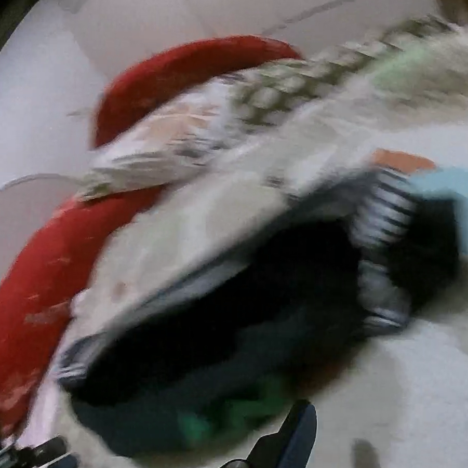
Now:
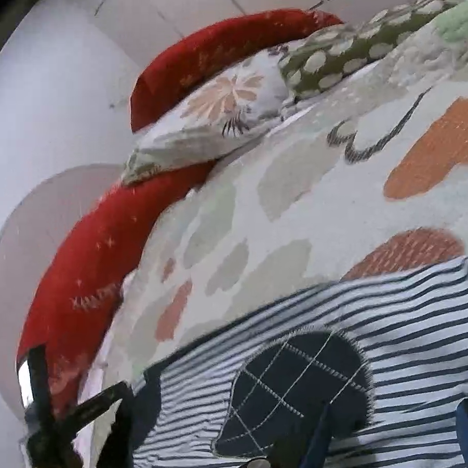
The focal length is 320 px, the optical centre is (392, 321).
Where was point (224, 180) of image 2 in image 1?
[172, 208]
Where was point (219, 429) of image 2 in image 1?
hidden
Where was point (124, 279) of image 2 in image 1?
[76, 297]
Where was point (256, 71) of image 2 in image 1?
[210, 100]
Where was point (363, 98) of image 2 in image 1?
[299, 140]
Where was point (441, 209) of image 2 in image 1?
hidden
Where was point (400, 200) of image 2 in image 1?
hidden
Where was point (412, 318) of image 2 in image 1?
moved
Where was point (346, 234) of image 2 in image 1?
hidden
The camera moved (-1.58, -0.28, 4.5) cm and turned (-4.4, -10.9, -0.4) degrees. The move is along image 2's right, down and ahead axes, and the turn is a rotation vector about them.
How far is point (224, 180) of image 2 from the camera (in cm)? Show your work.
In image 1: (172, 208)
Lens distortion: too large to triangulate
Depth ~ 43.2 cm
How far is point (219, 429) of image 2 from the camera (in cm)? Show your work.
In image 1: hidden, so can't triangulate
Depth ~ 17.6 cm
